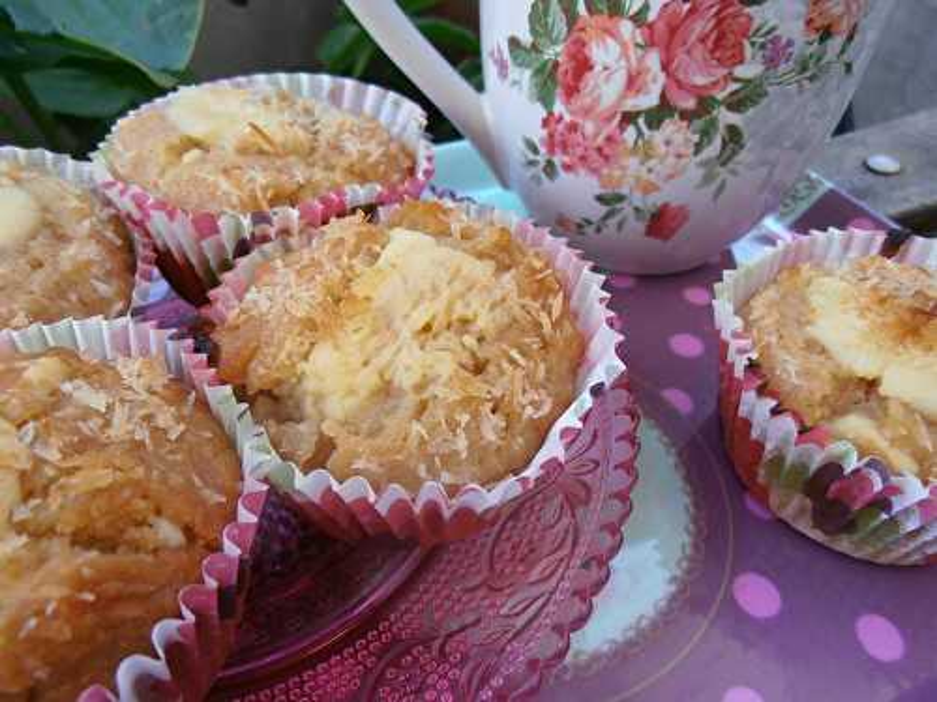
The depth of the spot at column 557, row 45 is 25.7 cm.
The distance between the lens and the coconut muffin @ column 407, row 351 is 23.6 cm.
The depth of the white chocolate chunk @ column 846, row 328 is 24.9 cm.
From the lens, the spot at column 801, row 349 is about 25.0 cm away.
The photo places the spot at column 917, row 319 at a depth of 24.5 cm.
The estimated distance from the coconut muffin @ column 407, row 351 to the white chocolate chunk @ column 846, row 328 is 8.1 cm.
